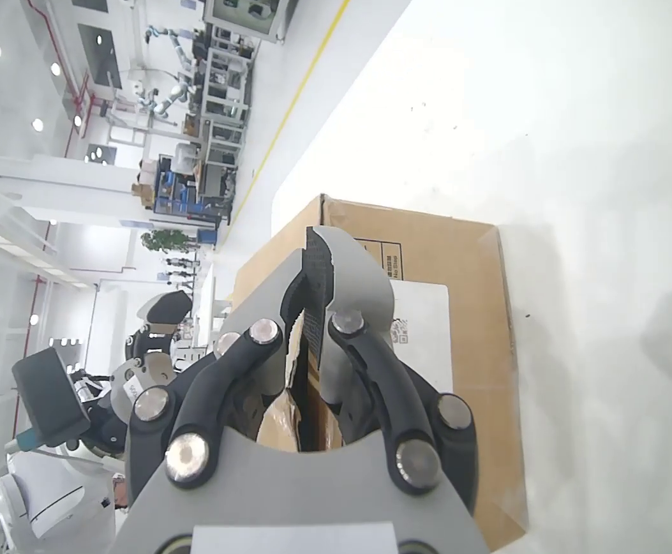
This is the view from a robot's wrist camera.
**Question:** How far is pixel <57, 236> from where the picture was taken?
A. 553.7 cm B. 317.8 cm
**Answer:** A.

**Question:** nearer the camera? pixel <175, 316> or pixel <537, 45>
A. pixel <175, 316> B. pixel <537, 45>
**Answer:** B.

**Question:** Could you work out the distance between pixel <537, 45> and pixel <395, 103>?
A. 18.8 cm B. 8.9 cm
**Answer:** A.

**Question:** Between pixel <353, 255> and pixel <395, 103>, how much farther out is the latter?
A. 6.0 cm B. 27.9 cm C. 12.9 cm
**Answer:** B.

